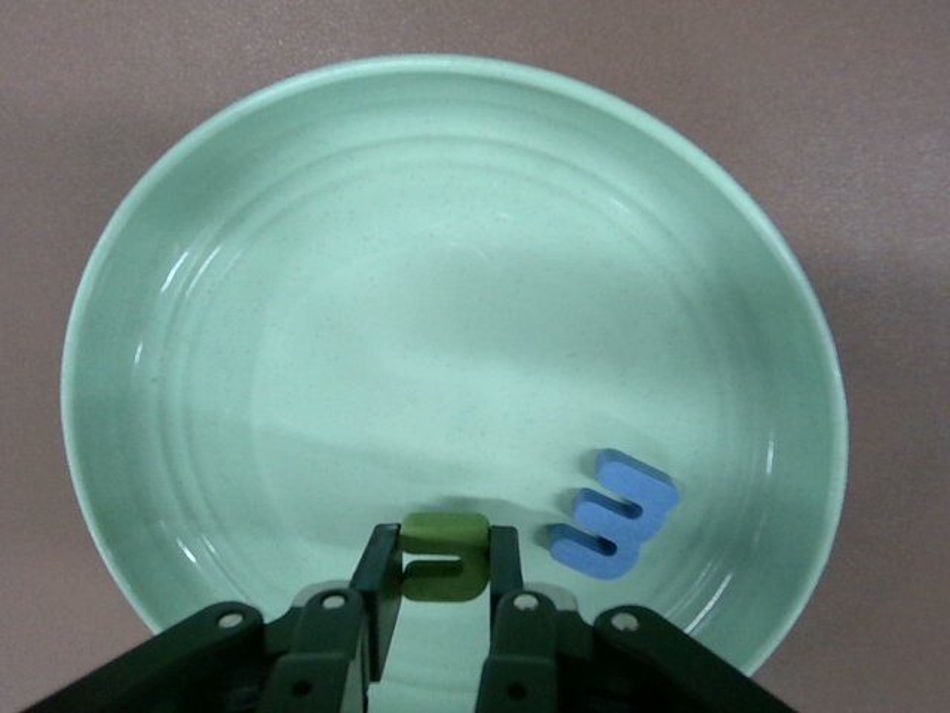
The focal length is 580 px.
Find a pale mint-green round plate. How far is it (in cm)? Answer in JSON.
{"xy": [410, 282], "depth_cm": 15.6}
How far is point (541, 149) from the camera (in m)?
0.138
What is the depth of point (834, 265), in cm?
14.9
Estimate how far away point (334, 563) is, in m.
0.185
